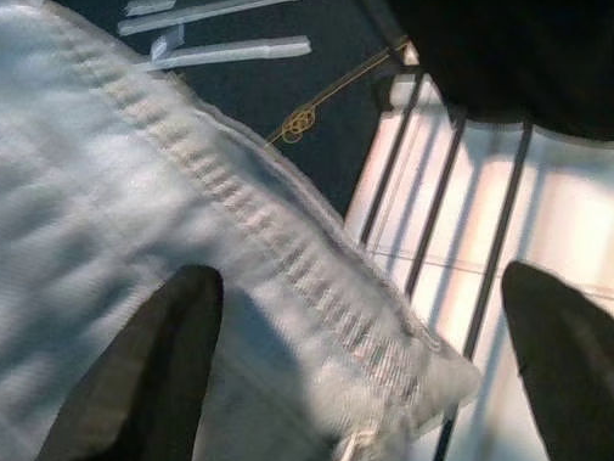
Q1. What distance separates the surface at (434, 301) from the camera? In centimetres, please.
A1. Its depth is about 82 centimetres.

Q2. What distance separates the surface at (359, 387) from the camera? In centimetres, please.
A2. Its depth is about 14 centimetres.

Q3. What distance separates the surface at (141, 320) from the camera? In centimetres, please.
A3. Its depth is about 8 centimetres.

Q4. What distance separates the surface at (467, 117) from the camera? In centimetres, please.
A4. Its depth is about 76 centimetres.

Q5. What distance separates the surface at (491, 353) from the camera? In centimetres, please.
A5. Its depth is about 76 centimetres.

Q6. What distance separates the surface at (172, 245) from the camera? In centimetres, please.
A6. Its depth is about 12 centimetres.

